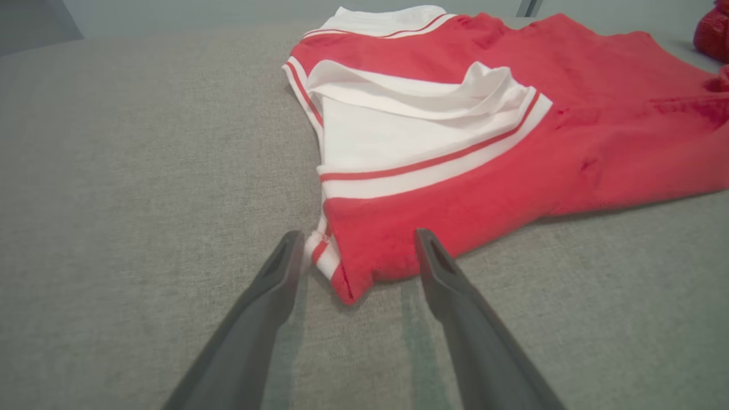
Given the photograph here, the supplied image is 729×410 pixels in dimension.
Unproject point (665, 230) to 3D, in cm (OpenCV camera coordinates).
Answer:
(16.7, 0.8, 14.7)

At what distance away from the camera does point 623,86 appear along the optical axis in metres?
0.214

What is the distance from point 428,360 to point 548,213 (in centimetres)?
8.9

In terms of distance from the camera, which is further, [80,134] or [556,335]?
[80,134]

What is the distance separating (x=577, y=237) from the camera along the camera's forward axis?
5.54 inches

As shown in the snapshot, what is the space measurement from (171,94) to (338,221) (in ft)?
0.549

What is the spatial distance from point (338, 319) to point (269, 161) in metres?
0.092

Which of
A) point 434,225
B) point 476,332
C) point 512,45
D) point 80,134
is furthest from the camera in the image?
point 512,45

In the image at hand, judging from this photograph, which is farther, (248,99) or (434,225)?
(248,99)

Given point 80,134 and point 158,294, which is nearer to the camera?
point 158,294

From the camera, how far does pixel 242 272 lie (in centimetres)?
11.9

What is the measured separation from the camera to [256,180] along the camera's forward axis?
14.6cm

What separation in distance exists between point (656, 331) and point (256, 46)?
1.086 ft

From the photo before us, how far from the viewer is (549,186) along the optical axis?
13.0cm

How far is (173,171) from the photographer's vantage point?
147 mm

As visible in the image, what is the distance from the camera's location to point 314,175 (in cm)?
15.0

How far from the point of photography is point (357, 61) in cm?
20.9

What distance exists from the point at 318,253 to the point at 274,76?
15.8 centimetres

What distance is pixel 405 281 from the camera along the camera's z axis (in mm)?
122

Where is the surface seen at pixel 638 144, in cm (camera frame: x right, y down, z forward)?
(16.4, -4.3, 16.0)

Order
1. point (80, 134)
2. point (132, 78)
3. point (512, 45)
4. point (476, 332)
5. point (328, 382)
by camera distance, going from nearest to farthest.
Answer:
1. point (476, 332)
2. point (328, 382)
3. point (80, 134)
4. point (132, 78)
5. point (512, 45)

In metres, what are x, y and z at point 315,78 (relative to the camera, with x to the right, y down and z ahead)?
(-0.028, -0.082, 0.167)

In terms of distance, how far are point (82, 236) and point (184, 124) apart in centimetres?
8.2
